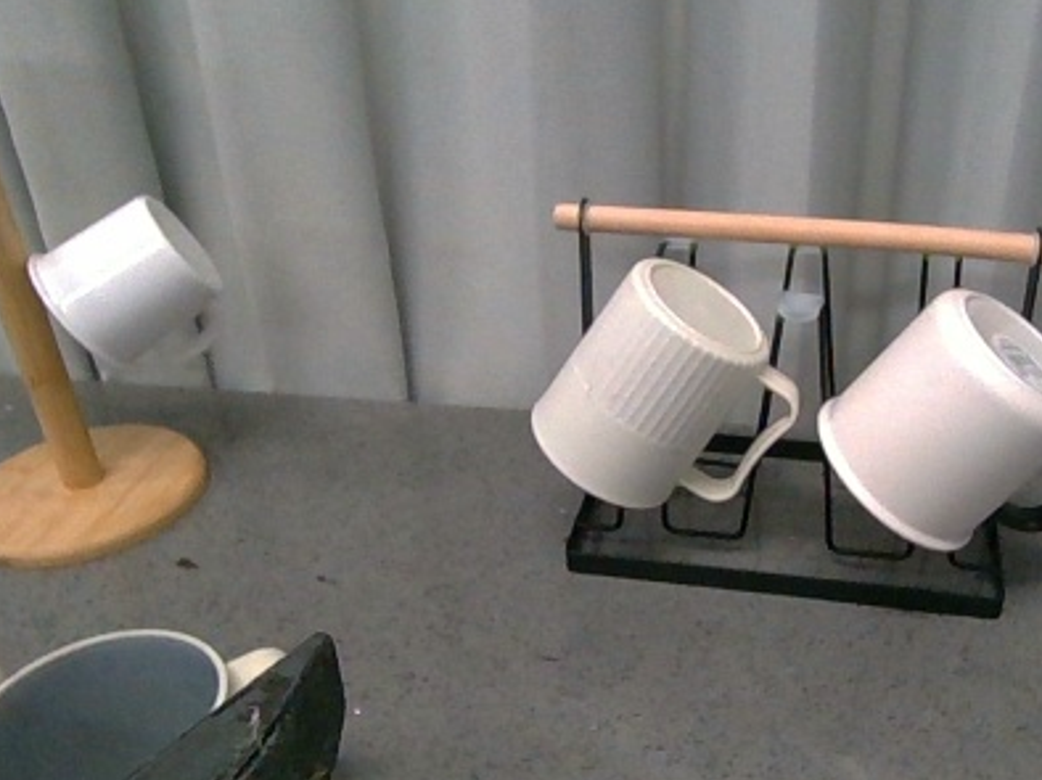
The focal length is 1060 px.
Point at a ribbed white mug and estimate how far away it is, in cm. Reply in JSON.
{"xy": [654, 395], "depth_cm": 47.9}
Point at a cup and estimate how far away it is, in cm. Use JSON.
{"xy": [88, 725], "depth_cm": 37.6}
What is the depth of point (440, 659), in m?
0.50
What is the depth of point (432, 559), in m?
0.57
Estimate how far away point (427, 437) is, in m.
0.68
